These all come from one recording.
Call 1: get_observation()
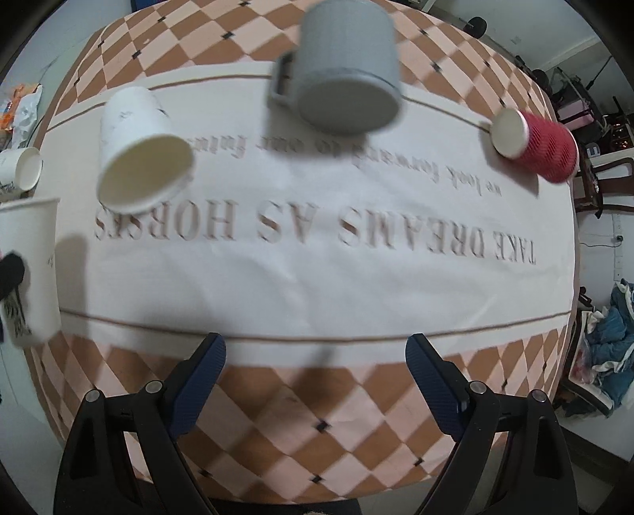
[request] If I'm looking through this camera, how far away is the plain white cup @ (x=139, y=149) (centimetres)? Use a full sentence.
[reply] The plain white cup @ (x=139, y=149) is at a depth of 10.5 centimeters.
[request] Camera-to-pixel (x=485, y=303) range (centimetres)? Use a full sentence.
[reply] The camera depth at pixel (x=485, y=303) is 20.9 centimeters.
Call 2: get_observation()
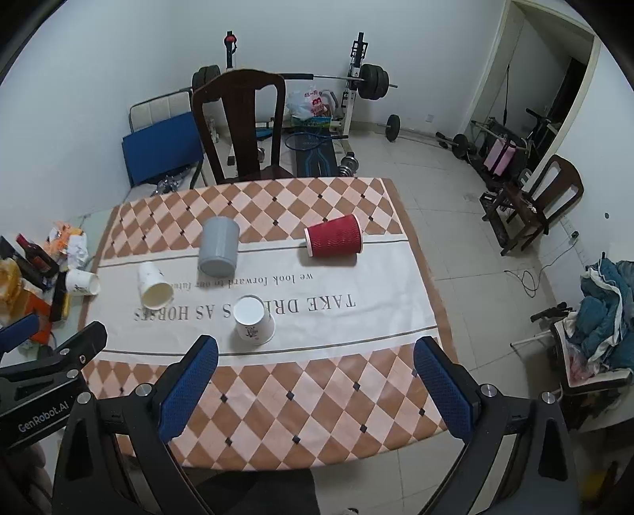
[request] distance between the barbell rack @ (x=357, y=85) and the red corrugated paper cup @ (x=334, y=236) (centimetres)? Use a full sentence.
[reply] The real-world distance between the barbell rack @ (x=357, y=85) and the red corrugated paper cup @ (x=334, y=236) is approximately 183.9 centimeters.
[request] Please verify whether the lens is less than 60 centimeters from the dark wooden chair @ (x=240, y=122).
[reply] No
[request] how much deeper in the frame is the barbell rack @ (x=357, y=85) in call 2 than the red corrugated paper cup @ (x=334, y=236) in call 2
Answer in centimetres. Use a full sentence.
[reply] Subtracting the depth of the red corrugated paper cup @ (x=334, y=236) in call 2 from that of the barbell rack @ (x=357, y=85) in call 2 gives 108.5 centimeters.
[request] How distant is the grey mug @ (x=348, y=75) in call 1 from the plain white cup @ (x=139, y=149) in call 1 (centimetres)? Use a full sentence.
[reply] distance from the plain white cup @ (x=139, y=149) in call 1 to the grey mug @ (x=348, y=75) in call 1 is roughly 13.1 centimeters
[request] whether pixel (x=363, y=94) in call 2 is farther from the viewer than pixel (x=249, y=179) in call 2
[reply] Yes
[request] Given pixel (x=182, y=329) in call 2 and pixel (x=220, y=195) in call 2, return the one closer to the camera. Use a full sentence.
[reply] Of pixel (x=182, y=329) in call 2 and pixel (x=220, y=195) in call 2, the lower depth value goes to pixel (x=182, y=329) in call 2.
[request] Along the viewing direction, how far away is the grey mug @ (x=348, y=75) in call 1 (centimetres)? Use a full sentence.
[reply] The grey mug @ (x=348, y=75) in call 1 lies at roughly 10.6 centimeters from the camera.
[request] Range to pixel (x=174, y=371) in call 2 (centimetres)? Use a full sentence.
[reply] By my estimate, pixel (x=174, y=371) in call 2 is 7.9 centimeters from the camera.
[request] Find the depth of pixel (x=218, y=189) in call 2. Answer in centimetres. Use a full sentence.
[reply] Seen from the camera, pixel (x=218, y=189) in call 2 lies at a depth of 64.2 centimeters.
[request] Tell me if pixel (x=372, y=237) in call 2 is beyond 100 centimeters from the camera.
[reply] No
